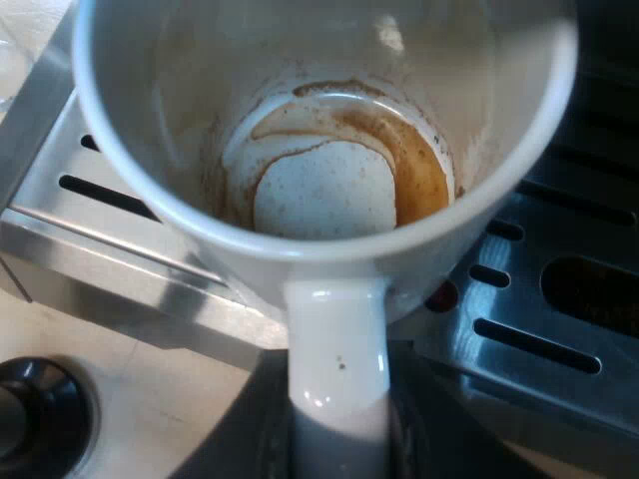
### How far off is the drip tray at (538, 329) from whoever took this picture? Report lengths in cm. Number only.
18.4

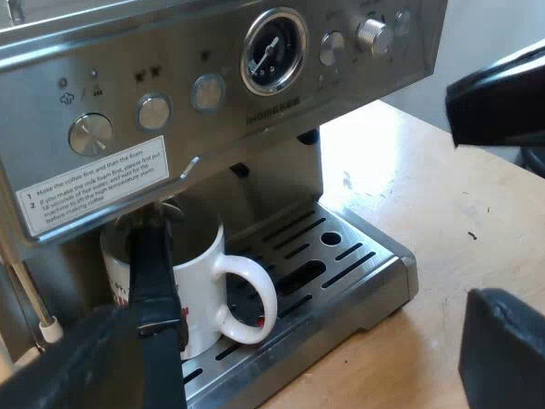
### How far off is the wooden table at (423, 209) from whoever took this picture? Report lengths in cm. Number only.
64.4

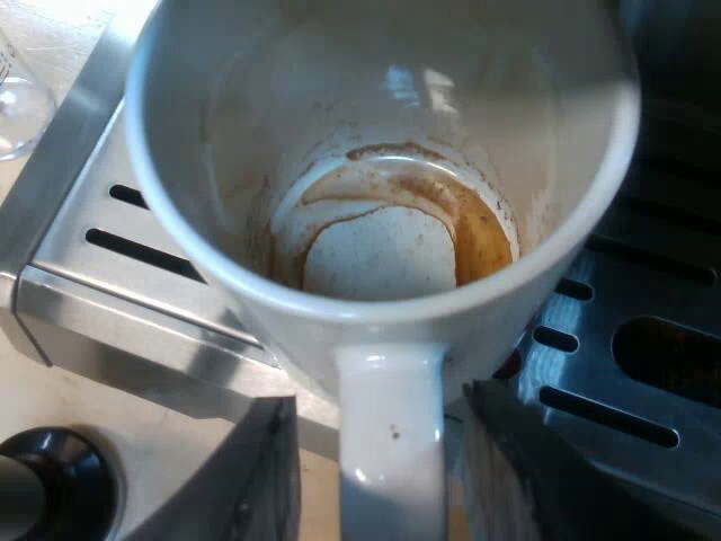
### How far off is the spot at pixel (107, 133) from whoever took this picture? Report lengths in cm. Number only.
22.3

